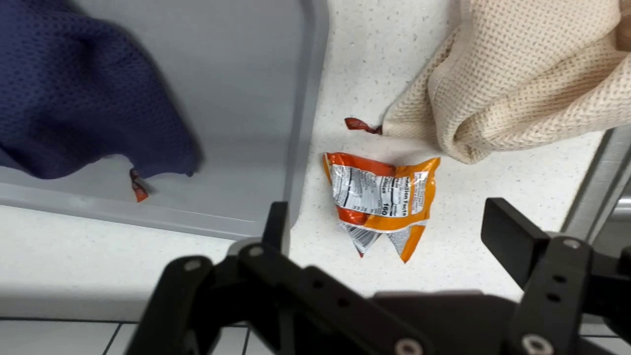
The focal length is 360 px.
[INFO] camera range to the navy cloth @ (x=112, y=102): 0.300 meters.
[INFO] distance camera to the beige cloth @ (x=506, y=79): 0.260 meters.
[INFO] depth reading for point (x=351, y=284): 0.478 meters.
